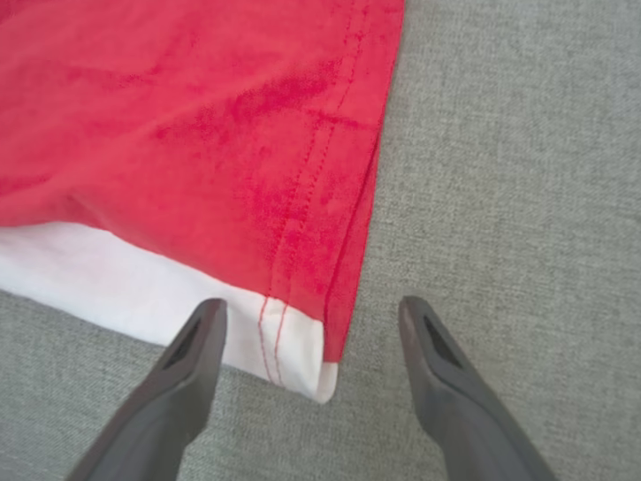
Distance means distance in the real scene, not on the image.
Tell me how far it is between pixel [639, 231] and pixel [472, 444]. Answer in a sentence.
Pixel [639, 231] and pixel [472, 444] are 78 millimeters apart.
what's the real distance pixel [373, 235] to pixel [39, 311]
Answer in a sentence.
The real-world distance between pixel [373, 235] and pixel [39, 311] is approximately 106 millimeters.
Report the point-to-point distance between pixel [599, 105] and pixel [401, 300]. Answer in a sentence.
Going straight from pixel [599, 105] to pixel [401, 300] covers 77 millimeters.
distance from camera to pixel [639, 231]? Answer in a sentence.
The range from the camera to pixel [639, 231] is 108 millimeters.
